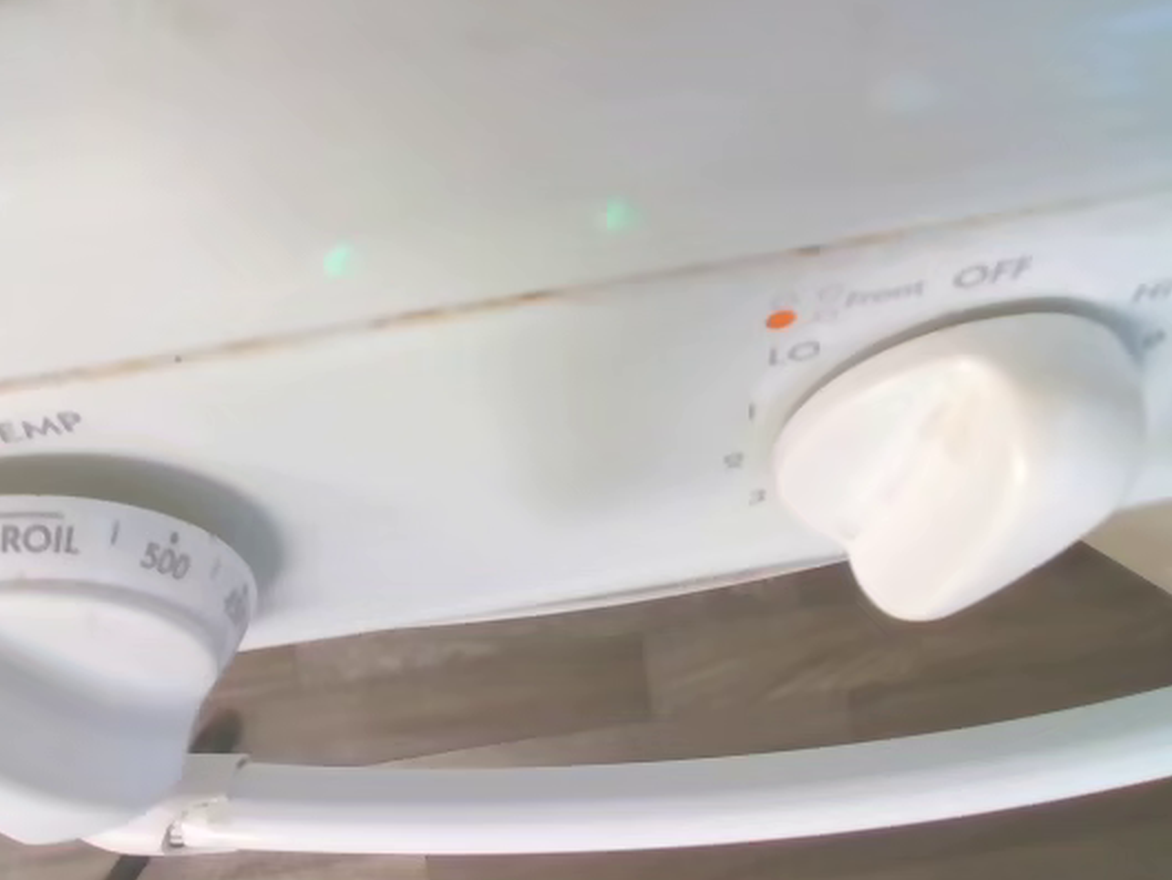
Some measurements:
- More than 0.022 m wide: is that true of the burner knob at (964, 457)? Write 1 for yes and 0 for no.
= 1
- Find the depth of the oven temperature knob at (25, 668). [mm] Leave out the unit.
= 166
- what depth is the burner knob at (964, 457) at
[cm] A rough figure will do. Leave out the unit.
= 17
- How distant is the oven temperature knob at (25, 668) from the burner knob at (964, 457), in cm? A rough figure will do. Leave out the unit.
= 12
